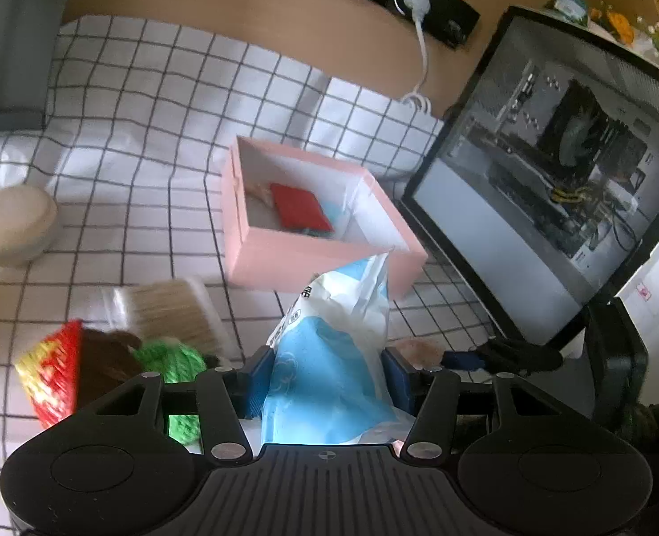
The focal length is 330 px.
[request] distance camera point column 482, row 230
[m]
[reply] 0.427 m
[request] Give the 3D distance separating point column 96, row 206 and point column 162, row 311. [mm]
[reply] 175 mm
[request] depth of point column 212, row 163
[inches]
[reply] 15.9 in
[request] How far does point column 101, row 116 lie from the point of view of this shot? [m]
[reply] 0.286 m
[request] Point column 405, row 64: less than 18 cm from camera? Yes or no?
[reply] no
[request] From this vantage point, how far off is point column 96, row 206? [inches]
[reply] 11.3 in
